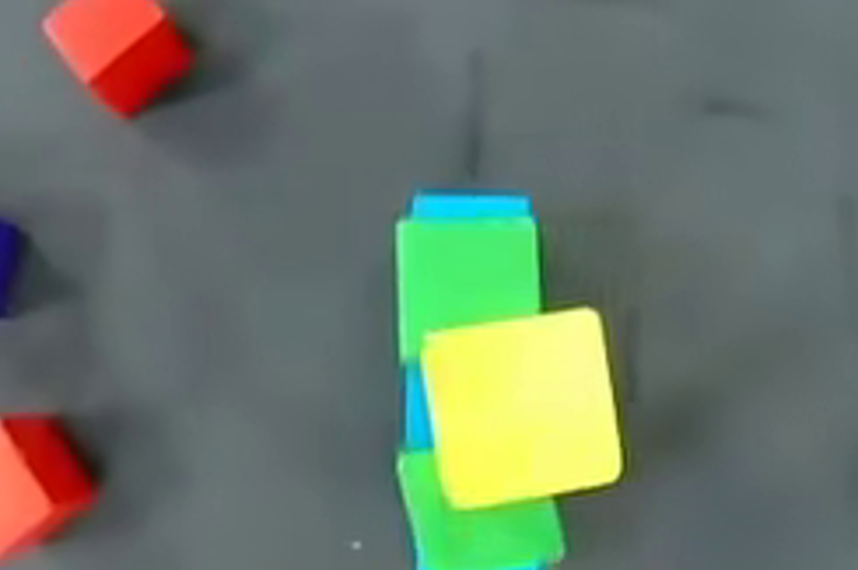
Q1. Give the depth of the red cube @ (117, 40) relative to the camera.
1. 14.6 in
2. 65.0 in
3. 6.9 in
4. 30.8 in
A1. 3.

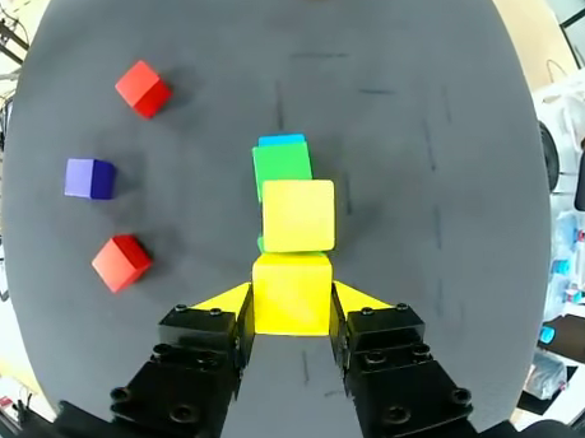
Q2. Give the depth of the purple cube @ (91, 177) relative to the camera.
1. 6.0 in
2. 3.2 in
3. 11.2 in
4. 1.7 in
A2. 1.

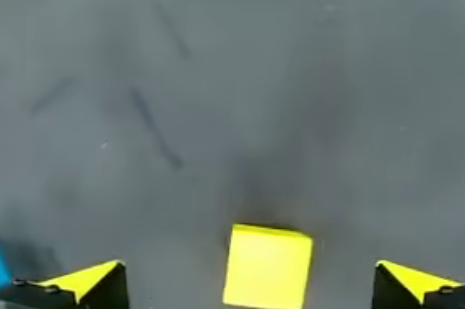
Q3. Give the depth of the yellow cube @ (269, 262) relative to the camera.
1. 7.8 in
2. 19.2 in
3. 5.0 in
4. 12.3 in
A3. 3.

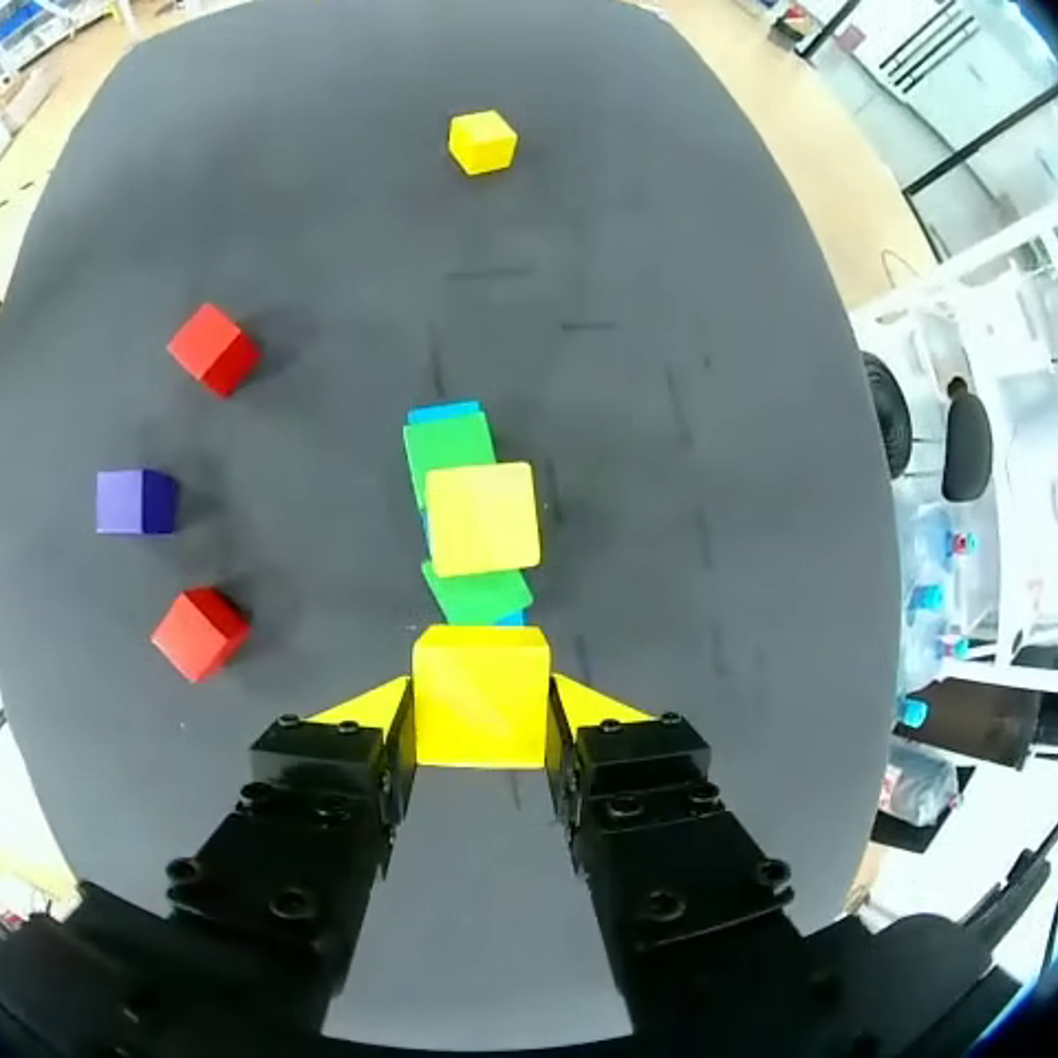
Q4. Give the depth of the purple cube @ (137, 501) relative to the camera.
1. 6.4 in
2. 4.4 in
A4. 1.

